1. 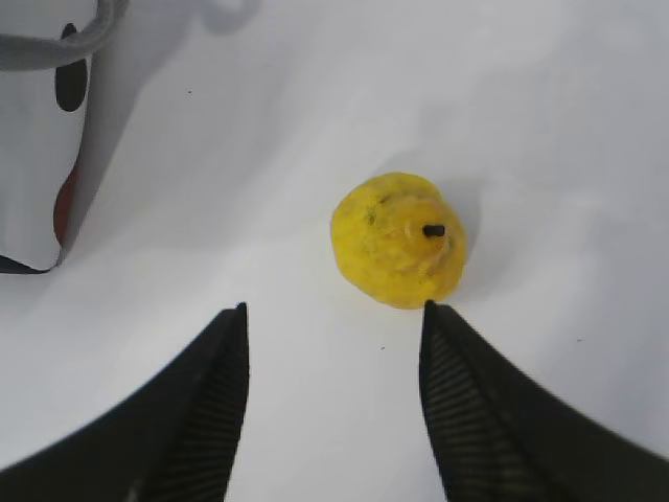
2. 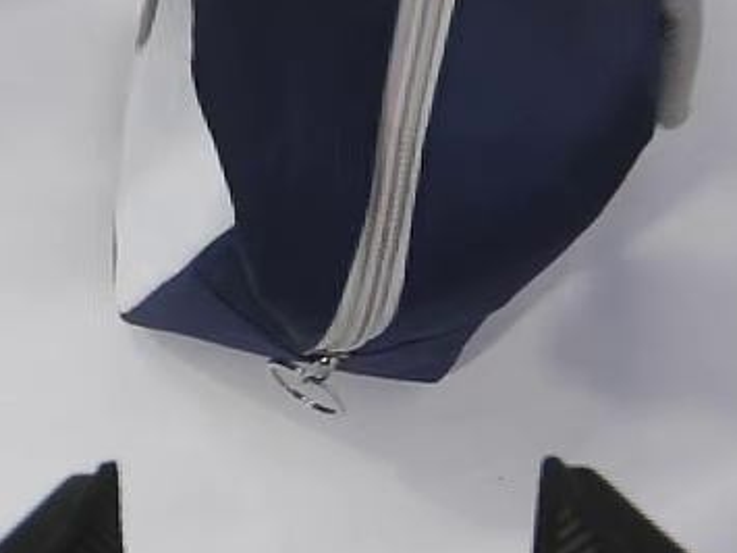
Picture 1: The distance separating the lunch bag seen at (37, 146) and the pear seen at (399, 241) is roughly 202 mm.
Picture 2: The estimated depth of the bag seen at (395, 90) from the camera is 237 mm.
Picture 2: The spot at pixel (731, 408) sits 466 mm from the camera.
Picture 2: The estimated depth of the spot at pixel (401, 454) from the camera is 419 mm.
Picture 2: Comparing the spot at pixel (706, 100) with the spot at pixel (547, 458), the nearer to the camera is the spot at pixel (547, 458).
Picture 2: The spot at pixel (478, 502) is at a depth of 422 mm.
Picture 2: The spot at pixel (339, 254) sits 263 mm from the camera.
